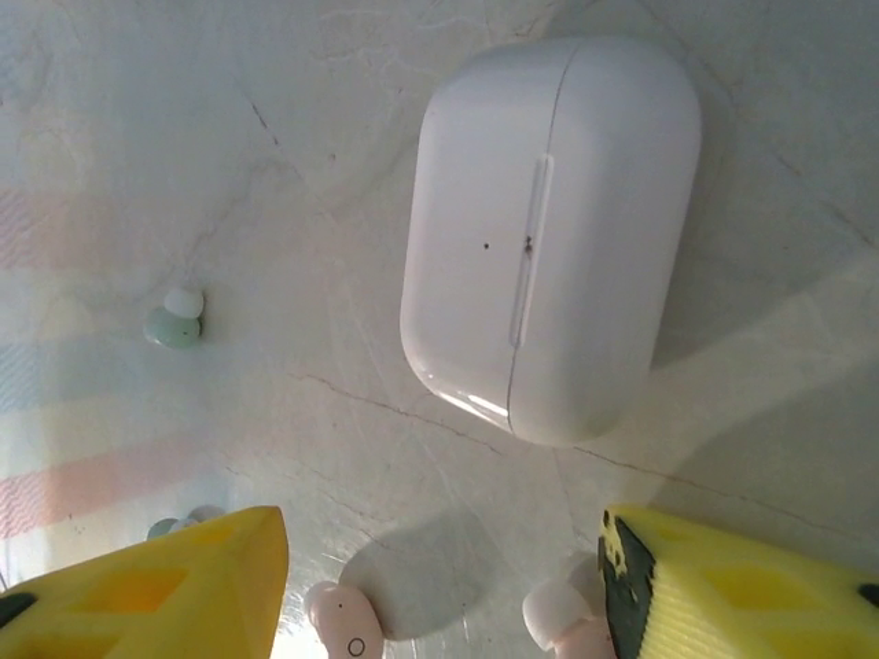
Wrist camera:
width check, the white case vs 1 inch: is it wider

Yes.

